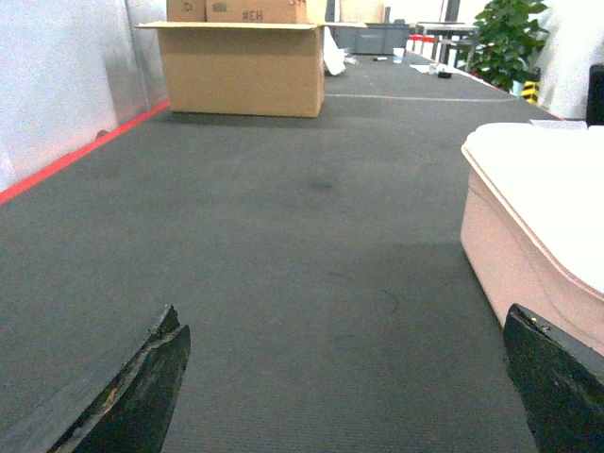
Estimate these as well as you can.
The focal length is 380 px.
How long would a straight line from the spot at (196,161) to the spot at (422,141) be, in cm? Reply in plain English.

Straight-line distance, the spot at (196,161) to the spot at (422,141): 55.6 centimeters.

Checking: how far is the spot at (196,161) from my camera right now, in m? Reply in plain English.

Looking through the camera, the spot at (196,161) is about 0.823 meters away.

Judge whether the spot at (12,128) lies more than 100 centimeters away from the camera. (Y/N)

N

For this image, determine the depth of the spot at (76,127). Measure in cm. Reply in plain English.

From where the picture was taken, the spot at (76,127) is about 89.0 centimeters away.

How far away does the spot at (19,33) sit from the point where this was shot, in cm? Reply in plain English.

The camera is separated from the spot at (19,33) by 72.1 centimeters.

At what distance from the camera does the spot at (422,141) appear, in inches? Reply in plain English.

The camera is separated from the spot at (422,141) by 38.2 inches.

